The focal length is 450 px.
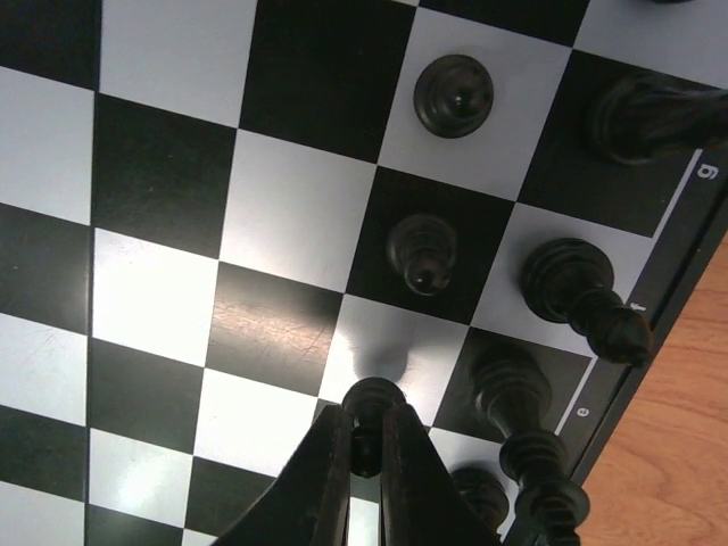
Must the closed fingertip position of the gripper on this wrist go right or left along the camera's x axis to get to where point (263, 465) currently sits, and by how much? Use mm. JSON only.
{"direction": "left", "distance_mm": 31}

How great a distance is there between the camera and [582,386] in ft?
0.37

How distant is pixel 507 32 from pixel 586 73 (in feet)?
0.06

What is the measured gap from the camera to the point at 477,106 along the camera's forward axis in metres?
0.07

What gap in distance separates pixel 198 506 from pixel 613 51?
16.2 cm

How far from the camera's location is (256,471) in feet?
0.43

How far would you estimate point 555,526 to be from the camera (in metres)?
0.07

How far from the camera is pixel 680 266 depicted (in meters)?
0.10

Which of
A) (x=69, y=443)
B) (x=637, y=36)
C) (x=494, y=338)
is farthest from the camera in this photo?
(x=69, y=443)

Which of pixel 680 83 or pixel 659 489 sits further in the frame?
pixel 659 489

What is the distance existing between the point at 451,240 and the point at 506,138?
0.02 m

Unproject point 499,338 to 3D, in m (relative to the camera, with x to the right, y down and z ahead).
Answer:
(0.033, 0.016, 0.109)

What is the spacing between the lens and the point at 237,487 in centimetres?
13.4

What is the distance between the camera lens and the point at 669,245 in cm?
9.8

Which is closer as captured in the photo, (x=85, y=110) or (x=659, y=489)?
(x=85, y=110)

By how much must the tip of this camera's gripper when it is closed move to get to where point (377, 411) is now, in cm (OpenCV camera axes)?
(0.2, -0.2, 0.6)

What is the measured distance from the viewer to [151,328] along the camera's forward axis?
0.12 m

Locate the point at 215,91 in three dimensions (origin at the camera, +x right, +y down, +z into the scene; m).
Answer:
(-0.032, -0.039, 0.095)

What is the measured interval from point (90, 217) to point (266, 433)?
73mm

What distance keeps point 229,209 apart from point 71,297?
51 millimetres

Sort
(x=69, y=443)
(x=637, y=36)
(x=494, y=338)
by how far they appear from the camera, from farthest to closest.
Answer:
(x=69, y=443), (x=494, y=338), (x=637, y=36)

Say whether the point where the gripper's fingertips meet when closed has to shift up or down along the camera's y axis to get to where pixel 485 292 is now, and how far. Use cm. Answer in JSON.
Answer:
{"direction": "up", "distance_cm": 2.9}

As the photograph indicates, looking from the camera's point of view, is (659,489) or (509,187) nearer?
(509,187)

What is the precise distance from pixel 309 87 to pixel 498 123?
0.04 m

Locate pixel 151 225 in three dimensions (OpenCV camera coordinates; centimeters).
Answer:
(-5.1, -1.1, 10.7)

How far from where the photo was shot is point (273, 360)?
11.7 cm

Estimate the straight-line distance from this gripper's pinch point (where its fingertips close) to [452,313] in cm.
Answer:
3.4
